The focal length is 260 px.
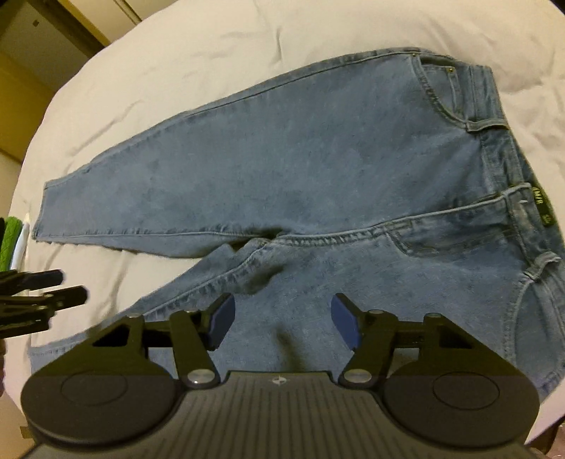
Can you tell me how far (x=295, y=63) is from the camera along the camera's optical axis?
333 millimetres

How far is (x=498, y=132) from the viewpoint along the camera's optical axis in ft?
0.62

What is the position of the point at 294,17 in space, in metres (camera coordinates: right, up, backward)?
(0.019, 0.407, -0.348)

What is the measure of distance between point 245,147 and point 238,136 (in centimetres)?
1.8

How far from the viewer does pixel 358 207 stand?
0.24 meters

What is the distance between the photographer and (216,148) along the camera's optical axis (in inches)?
12.31

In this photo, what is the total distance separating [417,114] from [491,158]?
92mm

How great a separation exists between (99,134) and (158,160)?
0.996ft

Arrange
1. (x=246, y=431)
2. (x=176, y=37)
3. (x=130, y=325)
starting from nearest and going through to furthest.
(x=246, y=431)
(x=130, y=325)
(x=176, y=37)

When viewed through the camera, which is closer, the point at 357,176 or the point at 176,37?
the point at 357,176

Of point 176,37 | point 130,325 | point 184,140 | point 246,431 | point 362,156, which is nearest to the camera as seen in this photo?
point 246,431

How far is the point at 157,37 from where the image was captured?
53.2 centimetres

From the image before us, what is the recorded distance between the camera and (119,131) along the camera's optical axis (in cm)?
43.9

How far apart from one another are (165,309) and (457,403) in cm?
27.5

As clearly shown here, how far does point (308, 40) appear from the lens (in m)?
0.32

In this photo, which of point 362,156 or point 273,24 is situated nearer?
point 362,156

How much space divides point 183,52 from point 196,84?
0.17 m

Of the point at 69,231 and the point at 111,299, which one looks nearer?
the point at 111,299

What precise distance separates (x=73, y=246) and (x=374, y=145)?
54.2 cm

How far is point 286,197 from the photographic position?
0.28 metres

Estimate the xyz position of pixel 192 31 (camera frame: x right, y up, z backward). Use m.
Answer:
(-0.228, 0.523, -0.471)

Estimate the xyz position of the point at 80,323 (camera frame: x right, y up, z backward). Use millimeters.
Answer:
(-342, -135, -331)

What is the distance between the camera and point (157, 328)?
85 mm
